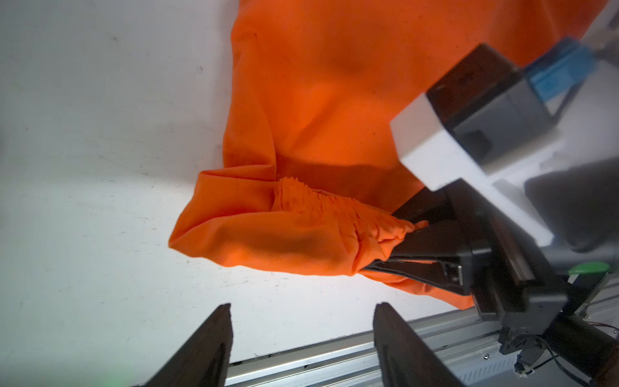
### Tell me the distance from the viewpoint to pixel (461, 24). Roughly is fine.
18 centimetres

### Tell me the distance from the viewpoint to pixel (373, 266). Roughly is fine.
17 centimetres

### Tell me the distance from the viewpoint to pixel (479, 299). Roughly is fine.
15 centimetres

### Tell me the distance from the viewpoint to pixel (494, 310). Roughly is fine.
14 centimetres

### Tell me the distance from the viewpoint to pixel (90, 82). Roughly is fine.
13 centimetres

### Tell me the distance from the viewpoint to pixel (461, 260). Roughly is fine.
14 centimetres

